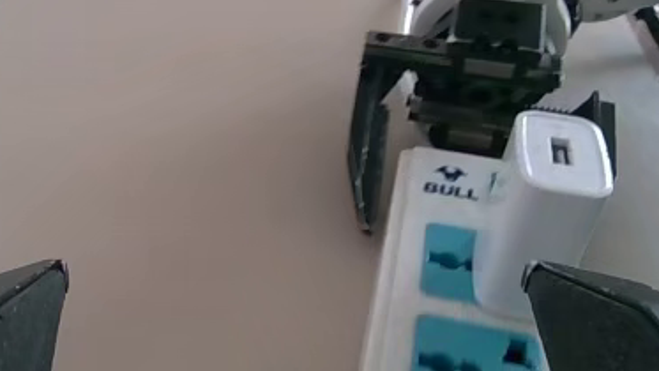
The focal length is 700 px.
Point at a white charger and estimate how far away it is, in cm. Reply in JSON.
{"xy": [552, 186], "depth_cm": 17.3}
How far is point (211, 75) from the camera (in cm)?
36.8
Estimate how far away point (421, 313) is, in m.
0.203
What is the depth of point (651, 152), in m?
0.321
